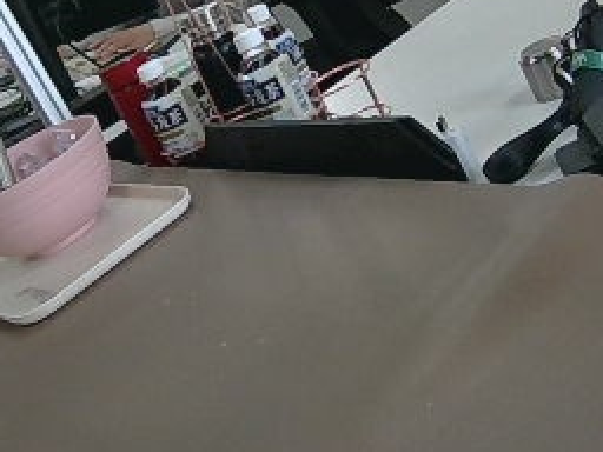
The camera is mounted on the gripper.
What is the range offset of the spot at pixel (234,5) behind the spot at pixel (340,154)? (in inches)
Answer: Just about 10.3 inches.
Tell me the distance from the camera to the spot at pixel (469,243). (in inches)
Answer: Its depth is about 29.3 inches.
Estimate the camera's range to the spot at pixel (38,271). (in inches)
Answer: The depth is 44.7 inches.
